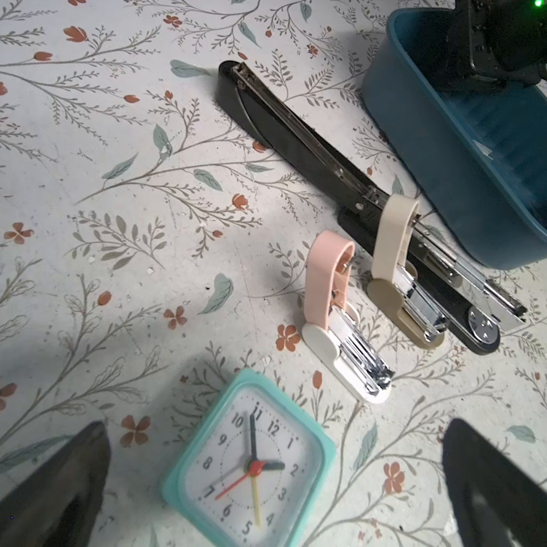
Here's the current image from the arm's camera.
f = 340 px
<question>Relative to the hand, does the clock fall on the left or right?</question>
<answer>Left.</answer>
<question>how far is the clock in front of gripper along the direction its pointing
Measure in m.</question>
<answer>~0.029 metres.</answer>
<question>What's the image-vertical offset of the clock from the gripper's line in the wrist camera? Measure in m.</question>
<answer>0.068 metres down.</answer>
